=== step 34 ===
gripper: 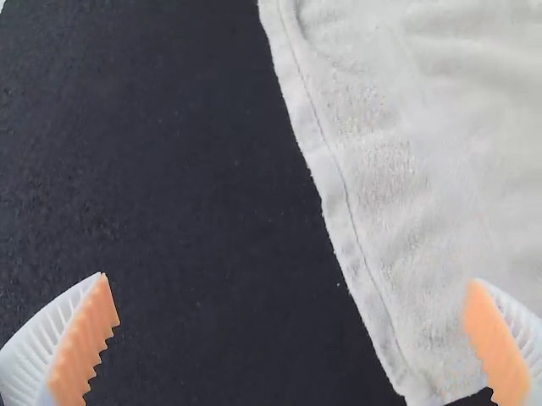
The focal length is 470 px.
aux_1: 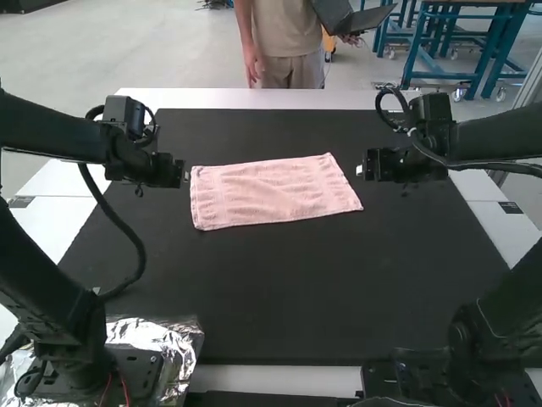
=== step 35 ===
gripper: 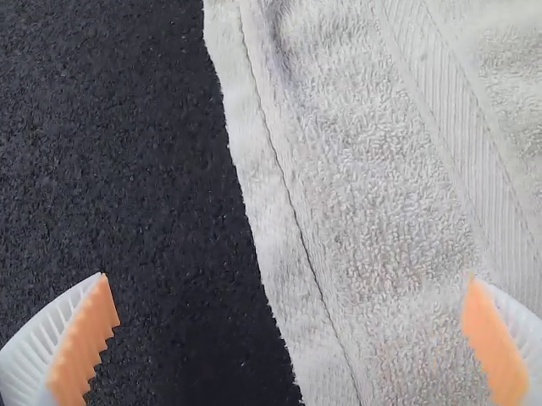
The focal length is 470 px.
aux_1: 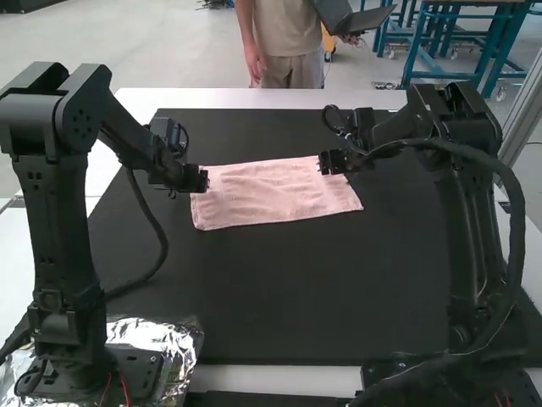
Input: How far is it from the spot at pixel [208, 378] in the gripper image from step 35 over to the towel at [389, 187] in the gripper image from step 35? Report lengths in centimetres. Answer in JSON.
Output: {"answer_cm": 7.7}
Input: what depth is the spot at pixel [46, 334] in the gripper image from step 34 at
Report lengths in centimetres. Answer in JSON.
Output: {"answer_cm": 9.4}
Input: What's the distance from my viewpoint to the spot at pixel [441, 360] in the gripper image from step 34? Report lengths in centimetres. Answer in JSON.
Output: {"answer_cm": 21.7}
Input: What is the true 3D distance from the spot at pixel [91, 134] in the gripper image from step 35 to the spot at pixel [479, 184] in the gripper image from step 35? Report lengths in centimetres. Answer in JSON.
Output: {"answer_cm": 12.5}
